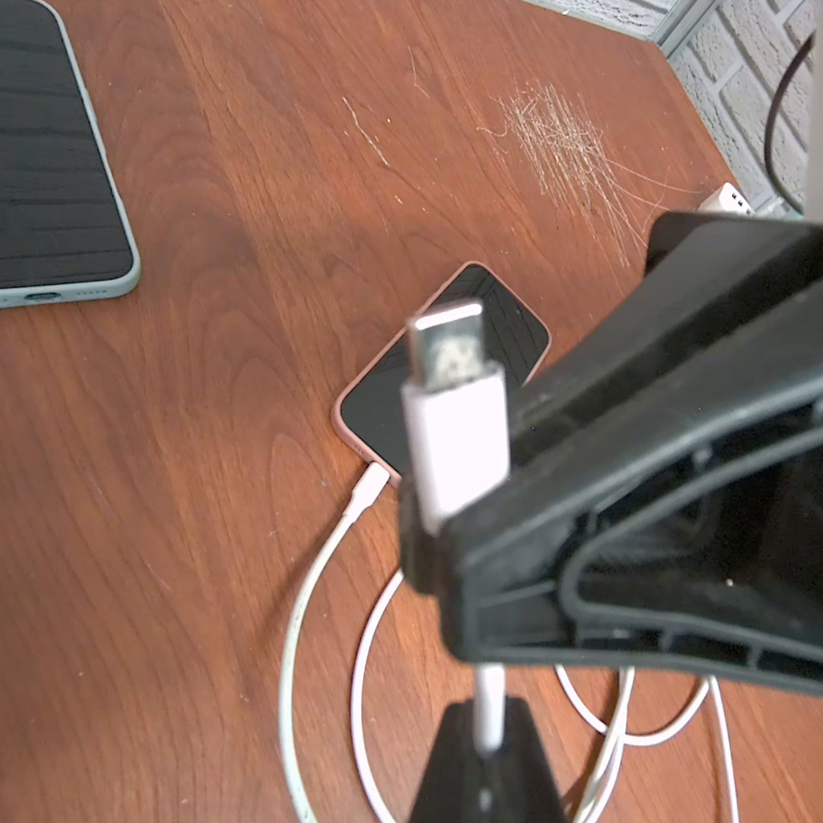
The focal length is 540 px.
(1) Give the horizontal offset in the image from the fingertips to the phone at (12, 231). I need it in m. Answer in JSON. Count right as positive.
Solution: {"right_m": -0.191}
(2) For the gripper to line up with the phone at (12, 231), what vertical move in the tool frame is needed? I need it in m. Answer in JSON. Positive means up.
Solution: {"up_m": 0.049}
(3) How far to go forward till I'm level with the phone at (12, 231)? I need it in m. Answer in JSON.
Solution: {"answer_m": 0.159}
